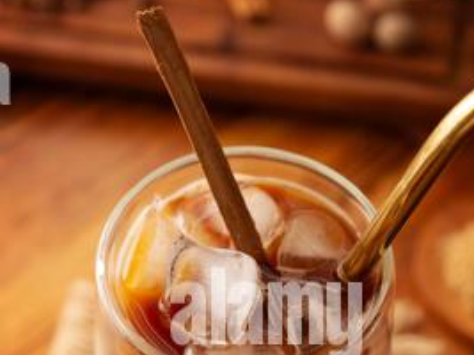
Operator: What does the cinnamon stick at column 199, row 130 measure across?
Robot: 0.3 inches
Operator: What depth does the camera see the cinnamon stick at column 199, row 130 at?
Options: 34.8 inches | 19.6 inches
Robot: 19.6 inches
